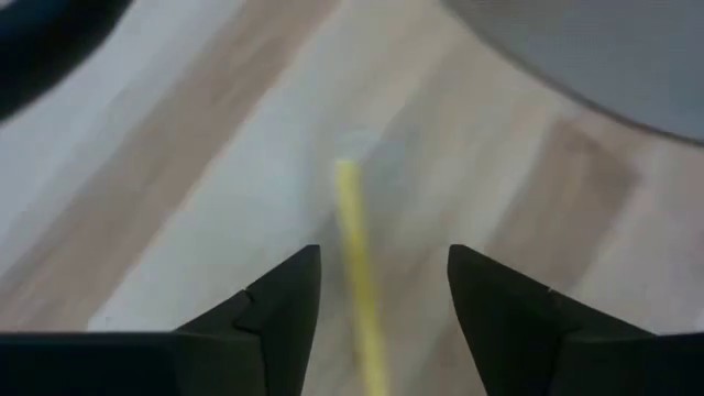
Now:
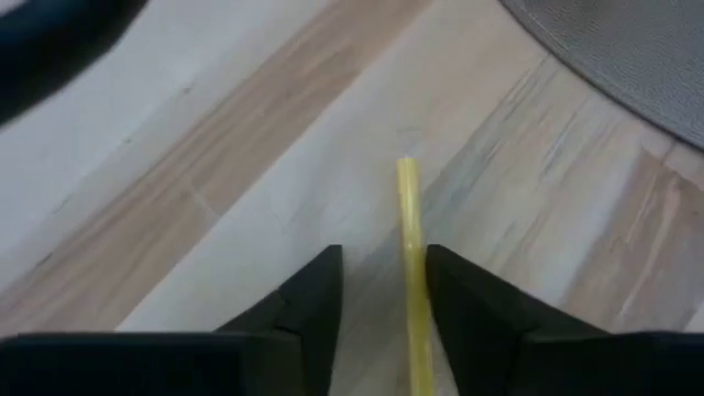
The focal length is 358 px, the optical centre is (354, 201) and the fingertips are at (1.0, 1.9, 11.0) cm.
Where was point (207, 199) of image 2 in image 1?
[159, 197]
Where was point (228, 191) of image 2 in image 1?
[177, 188]
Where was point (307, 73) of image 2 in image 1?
[235, 68]
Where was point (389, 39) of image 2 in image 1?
[311, 31]
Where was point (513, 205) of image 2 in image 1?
[438, 178]
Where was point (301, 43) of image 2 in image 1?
[227, 39]
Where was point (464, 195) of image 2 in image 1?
[393, 175]
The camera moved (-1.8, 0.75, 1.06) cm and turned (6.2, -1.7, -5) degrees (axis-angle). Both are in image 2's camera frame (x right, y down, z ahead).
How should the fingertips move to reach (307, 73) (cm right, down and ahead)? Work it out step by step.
Match in image 1: (235, 68)
Lens distortion: small
With the camera's turn undone = (235, 68) rotated by (-6.2, 1.7, 5) degrees = (260, 103)
Disparity in x = 260 - 307 = -47 px
Pixels from centre = 260 - 354 = -94 px
Depth = (focal length · move right - pixels from centre · move ahead) / disparity = (358 · (-1.8) - (-94) · 1.06) / (-47) = (-644.4 - (-99.64)) / (-47) = -544.76 / (-47) = 11.6 cm
Right of the camera = (x - centre x) · depth / focal length = (307 - 354) · 11.6 / 358 = -1.5 cm
Down from the camera = (y - centre y) · depth / focal length = (73 - 201) · 11.6 / 358 = -4.1 cm
Offset = (right, down, depth) - fingertips = (-1.5, -4.1, 11.6) - (1.0, 1.9, 11.0) = (-2.5, -6.0, 0.6) cm
If I closed now, would that point be between the fingertips? no
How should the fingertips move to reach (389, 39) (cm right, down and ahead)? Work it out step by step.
Match in image 1: (311, 31)
Lens distortion: small
With the camera's turn undone = (311, 31) rotated by (-6.2, 1.7, 5) degrees = (336, 74)
Disparity in x = 336 - 389 = -53 px
Pixels from centre = 336 - 354 = -18 px
Depth = (focal length · move right - pixels from centre · move ahead) / disparity = (358 · (-1.8) - (-18) · 1.06) / (-53) = (-644.4 - (-19.08)) / (-53) = -625.32 / (-53) = 11.8 cm
Right of the camera = (x - centre x) · depth / focal length = (389 - 354) · 11.8 / 358 = 1.2 cm
Down from the camera = (y - centre y) · depth / focal length = (39 - 201) · 11.8 / 358 = -5.3 cm
Offset = (right, down, depth) - fingertips = (1.2, -5.3, 11.8) - (1.0, 1.9, 11.0) = (0.2, -7.2, 0.8) cm
If I closed now, would that point be between the fingertips? no
